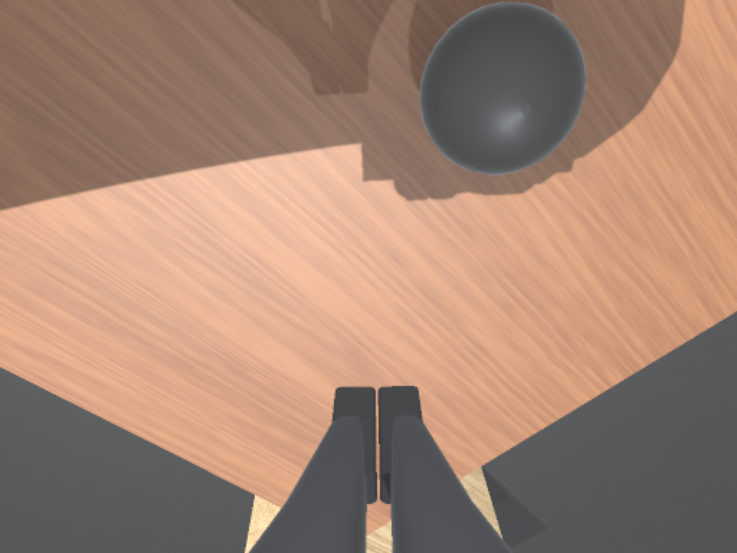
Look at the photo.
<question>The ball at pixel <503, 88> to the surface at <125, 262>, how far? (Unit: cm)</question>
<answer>They're about 18.8 centimeters apart.</answer>
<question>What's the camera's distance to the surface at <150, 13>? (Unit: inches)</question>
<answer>Depth: 6.7 inches.</answer>
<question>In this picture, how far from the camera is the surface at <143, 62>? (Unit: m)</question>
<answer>Estimated at 0.177 meters.</answer>
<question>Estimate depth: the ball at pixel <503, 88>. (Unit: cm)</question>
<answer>Roughly 13.7 centimeters.</answer>
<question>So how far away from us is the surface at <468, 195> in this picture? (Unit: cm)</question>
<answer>Close to 21.3 centimeters.</answer>
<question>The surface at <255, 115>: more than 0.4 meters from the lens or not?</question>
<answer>no</answer>
